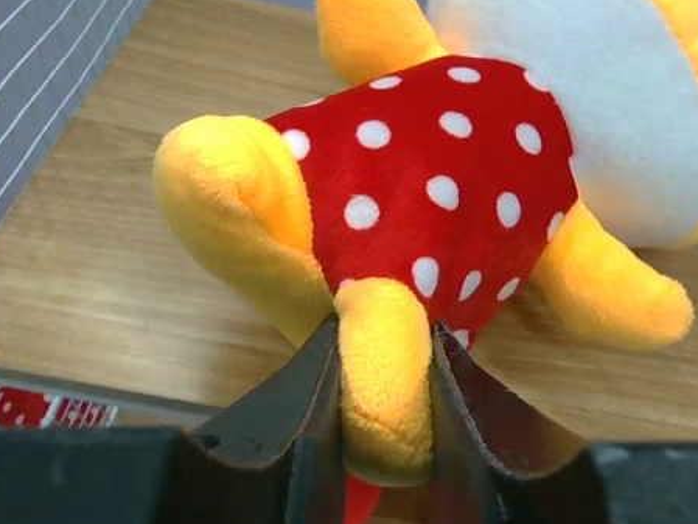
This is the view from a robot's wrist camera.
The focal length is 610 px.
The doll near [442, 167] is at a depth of 13.8 centimeters.
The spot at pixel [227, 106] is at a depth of 23.6 centimeters.
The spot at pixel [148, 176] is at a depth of 21.2 centimeters.
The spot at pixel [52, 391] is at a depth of 17.8 centimeters.
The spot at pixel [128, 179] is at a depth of 21.0 centimeters.
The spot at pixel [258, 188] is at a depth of 12.1 centimeters.
